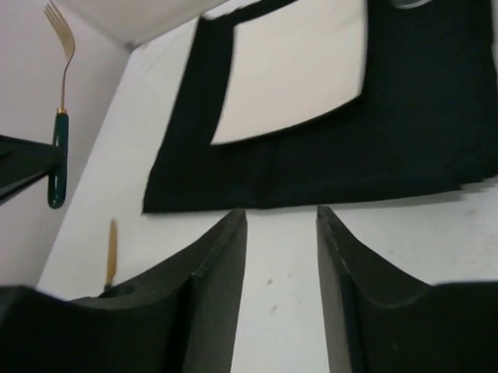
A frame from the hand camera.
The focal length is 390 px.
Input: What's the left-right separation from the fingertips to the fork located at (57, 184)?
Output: 183 mm left.
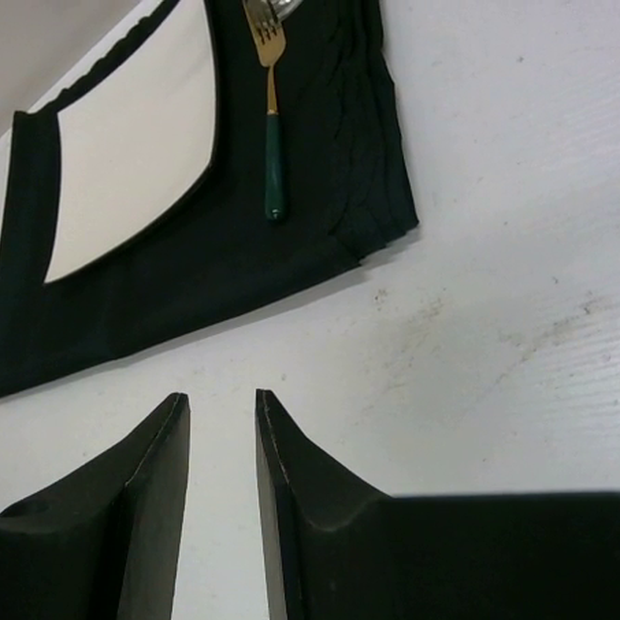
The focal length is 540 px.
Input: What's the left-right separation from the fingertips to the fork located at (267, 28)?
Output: 27 mm right.
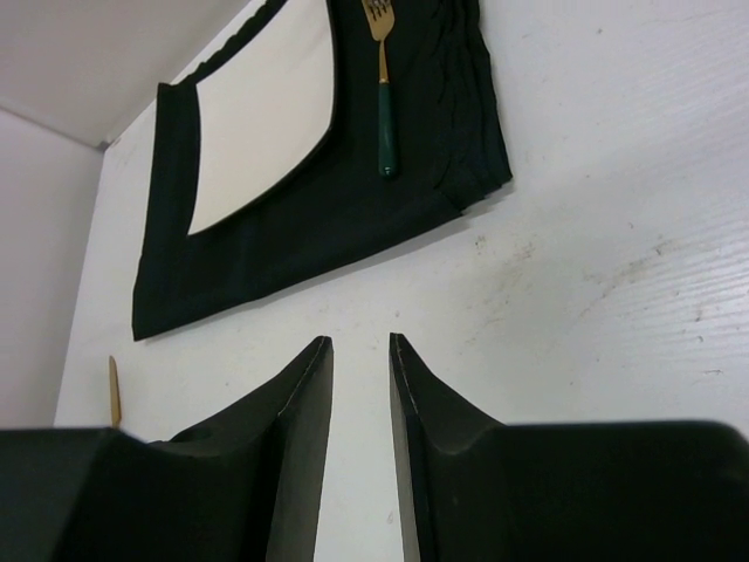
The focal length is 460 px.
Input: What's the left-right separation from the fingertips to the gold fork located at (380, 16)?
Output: 10 mm right.
